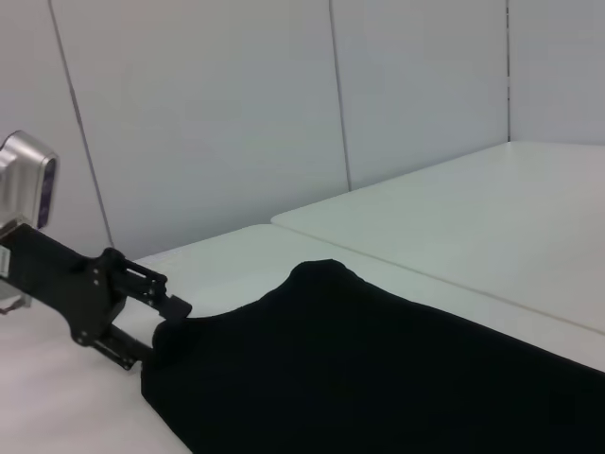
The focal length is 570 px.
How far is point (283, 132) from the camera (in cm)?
90.5
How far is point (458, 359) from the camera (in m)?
0.429
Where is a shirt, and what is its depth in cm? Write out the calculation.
Position in the image: (378, 370)
Opposite edges: (150, 357), (561, 357)
Apparent size = 561 - 150 = 411 px
Physical size ~ 32.3 cm
Depth = focal length * physical size / apparent size = 570 * 32.3 / 411 = 44.8 cm
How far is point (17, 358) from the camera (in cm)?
53.2
